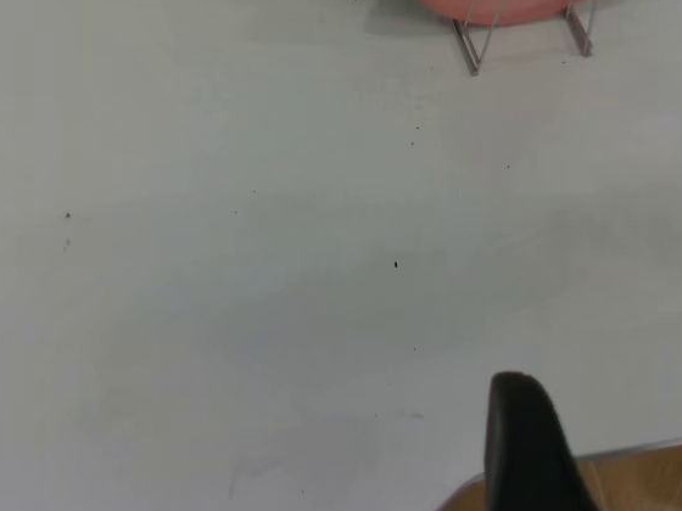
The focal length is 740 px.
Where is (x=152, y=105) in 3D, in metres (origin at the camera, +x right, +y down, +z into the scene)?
(-0.132, -0.106, 0.528)

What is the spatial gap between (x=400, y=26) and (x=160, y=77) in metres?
0.179

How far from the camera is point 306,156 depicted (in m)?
0.507

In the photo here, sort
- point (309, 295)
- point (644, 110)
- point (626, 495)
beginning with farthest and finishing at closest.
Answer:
1. point (644, 110)
2. point (309, 295)
3. point (626, 495)

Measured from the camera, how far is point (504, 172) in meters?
0.498

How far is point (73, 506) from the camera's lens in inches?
16.15

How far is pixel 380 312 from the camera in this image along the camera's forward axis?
0.455 m

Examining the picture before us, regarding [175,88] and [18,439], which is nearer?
[18,439]

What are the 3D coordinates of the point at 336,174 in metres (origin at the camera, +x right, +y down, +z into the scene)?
(-0.003, -0.055, 0.500)

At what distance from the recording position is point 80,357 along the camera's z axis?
0.448 m

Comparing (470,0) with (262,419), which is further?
(470,0)

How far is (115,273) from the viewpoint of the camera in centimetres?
47.1

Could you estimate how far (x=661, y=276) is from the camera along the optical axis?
0.462 meters

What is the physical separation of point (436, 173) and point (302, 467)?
0.210m

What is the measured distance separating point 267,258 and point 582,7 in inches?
12.11

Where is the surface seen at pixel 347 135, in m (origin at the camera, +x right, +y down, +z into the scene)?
(0.005, -0.083, 0.514)

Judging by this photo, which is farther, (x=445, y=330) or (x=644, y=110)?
(x=644, y=110)

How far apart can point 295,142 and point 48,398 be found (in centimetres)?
22.4

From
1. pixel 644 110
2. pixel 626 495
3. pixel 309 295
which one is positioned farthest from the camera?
pixel 644 110

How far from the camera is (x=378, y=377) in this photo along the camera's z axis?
0.437 m

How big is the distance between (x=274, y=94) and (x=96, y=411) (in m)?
0.245

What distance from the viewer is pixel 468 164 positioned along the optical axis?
50.1cm

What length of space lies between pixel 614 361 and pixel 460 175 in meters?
0.153
